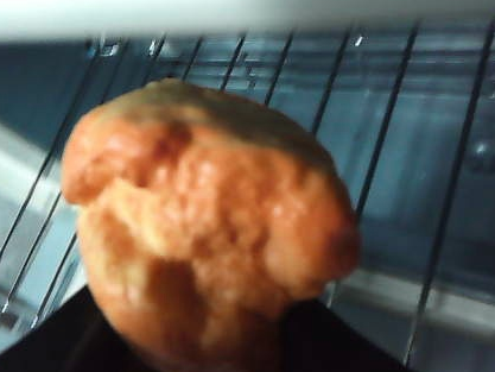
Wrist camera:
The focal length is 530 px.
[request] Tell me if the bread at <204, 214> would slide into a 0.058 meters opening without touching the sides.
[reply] yes
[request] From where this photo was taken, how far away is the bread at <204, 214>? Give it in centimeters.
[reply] The bread at <204, 214> sits about 7.8 centimeters away.
